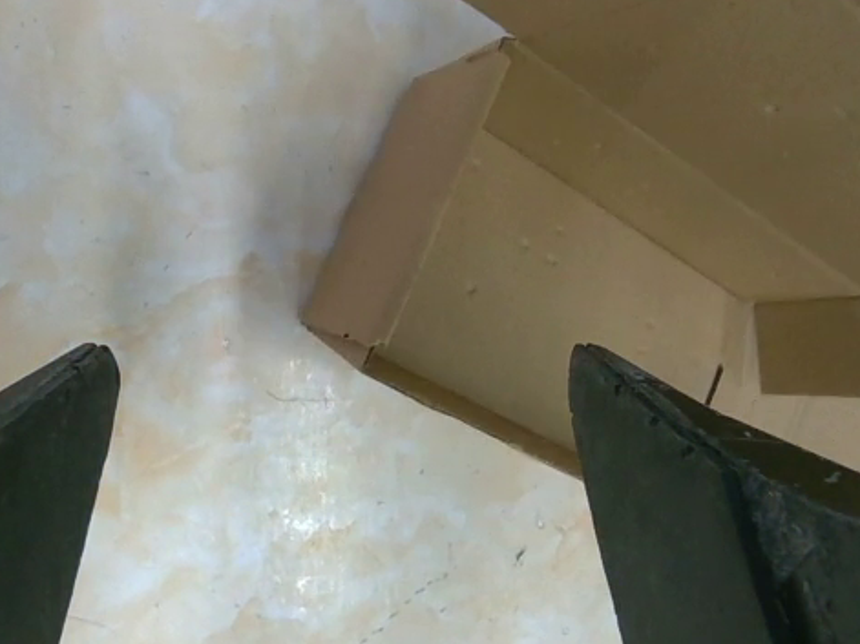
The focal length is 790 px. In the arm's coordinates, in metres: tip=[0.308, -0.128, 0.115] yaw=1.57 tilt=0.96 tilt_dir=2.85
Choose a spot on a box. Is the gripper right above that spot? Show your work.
Box: at (769, 126)
Spot straight below the gripper: (215, 338)
Offset right in the image ~ 0.118 m
Offset up in the image ~ 0.056 m
Image right, in the arm's axes = (cos(yaw), sin(yaw)) = (cos(1.57), sin(1.57)) = (0.001, 1.000)
Image up, in the arm's axes = (-sin(yaw), cos(yaw)) = (-1.000, 0.001)
Move = offset right * image right + offset up * image up = 0.118 * (0.001, 1.000) + 0.056 * (-1.000, 0.001) = (-0.056, 0.118) m
Goal = tip + move = (0.308, -0.128) + (-0.056, 0.118) = (0.252, -0.010) m
Distance to move = sqrt((-0.056)**2 + 0.118**2) = 0.131 m
Lined up (within 0.02 m)? 0.131 >= 0.02, so no
